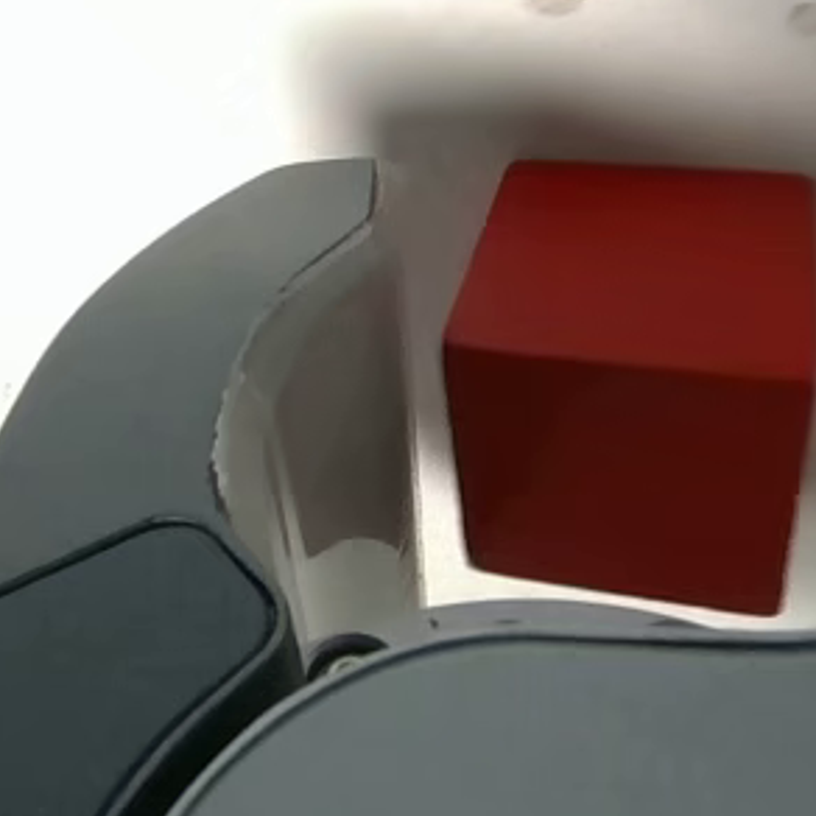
Could you tell me how long the red cube at 635,370 is in the real world? Reply in plain English. Estimated 53 mm.
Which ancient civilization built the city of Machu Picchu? The Inca
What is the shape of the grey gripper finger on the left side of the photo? It is curved, like a hook or claw.
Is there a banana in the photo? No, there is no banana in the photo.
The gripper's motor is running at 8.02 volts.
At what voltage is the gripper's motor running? 8.02 volts
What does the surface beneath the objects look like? It is a plain, white or pale surface.
18 mm of clearance, enough for the red cube at 635,370? Answer yes or no. no
